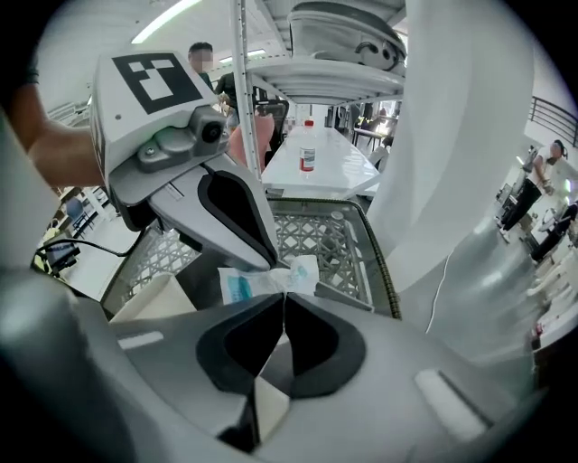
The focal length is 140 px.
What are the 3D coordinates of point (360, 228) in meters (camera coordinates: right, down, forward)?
(0.186, 0.001, 0.323)

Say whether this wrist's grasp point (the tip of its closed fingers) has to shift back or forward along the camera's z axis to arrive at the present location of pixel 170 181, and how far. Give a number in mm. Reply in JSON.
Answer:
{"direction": "back", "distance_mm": 24}

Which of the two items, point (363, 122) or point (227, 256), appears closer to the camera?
point (227, 256)

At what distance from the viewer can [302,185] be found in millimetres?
544

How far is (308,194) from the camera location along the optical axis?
564mm

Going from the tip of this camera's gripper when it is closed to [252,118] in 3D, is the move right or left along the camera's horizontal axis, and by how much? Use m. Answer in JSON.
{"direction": "left", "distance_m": 0.105}

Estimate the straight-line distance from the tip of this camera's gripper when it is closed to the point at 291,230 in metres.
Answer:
0.245

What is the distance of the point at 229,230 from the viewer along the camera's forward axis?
109mm

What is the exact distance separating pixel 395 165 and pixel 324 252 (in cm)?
30.9

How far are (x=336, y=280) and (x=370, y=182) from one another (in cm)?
40.9

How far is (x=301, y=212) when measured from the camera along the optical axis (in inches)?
15.05

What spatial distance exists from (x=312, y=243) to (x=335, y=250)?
0.181 ft

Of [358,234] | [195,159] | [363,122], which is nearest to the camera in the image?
[195,159]

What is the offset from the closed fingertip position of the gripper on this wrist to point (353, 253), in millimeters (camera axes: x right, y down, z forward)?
(158, 6, 185)

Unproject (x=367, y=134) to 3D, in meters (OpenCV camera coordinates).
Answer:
(1.087, -1.279, 1.497)

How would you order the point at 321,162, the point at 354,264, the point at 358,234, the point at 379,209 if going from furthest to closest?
1. the point at 321,162
2. the point at 379,209
3. the point at 358,234
4. the point at 354,264

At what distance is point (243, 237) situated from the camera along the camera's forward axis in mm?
115

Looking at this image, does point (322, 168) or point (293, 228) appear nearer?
point (293, 228)

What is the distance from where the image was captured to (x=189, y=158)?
0.094 m

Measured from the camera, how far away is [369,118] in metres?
3.731

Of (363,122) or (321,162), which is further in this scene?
(363,122)

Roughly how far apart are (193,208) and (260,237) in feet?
0.212

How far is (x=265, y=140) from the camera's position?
952 millimetres

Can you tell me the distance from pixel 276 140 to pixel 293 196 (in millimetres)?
1224

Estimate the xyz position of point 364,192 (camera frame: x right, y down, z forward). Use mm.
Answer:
(306, -142, 494)

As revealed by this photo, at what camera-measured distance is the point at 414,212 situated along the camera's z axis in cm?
24.3

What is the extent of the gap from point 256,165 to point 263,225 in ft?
1.318
